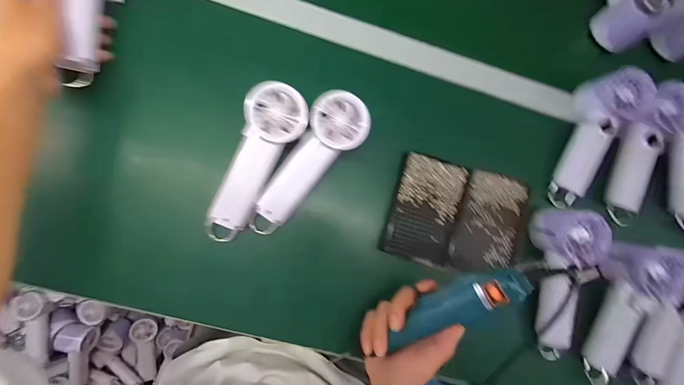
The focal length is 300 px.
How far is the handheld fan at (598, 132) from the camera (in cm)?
42.9
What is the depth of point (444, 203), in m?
0.392
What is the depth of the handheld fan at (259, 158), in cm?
35.1
